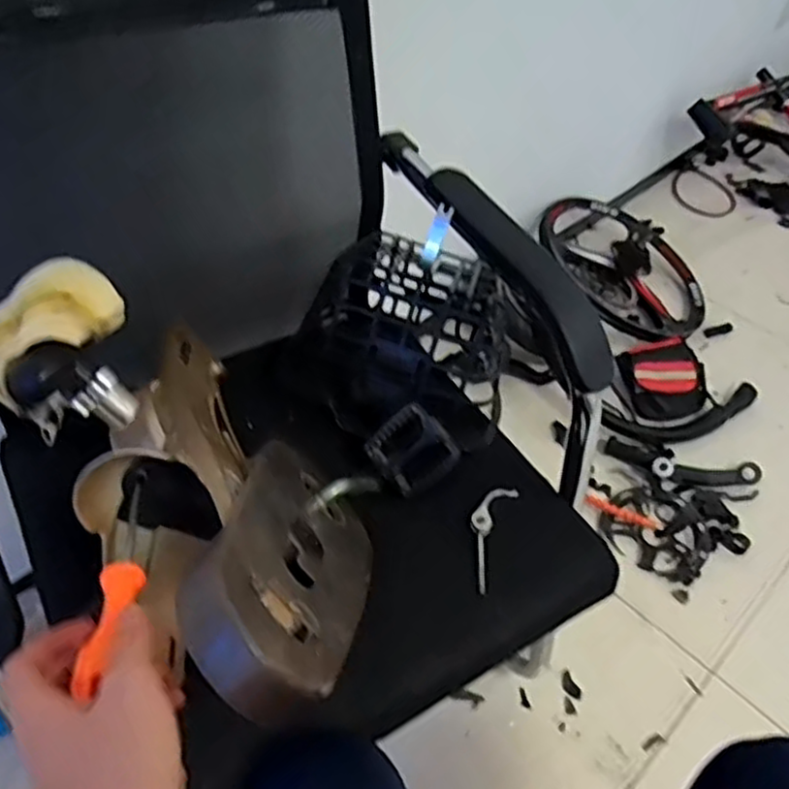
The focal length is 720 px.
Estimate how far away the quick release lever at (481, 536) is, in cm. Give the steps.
Opposite edges: (514, 488), (479, 594)
True span ~ 10.4 cm
Span in the image = sqrt((514 - 479)**2 + (594 - 488)**2) = 112 px
Depth = focal length * true span / span in the image = 720 * 10.4 / 112 = 66.9 cm
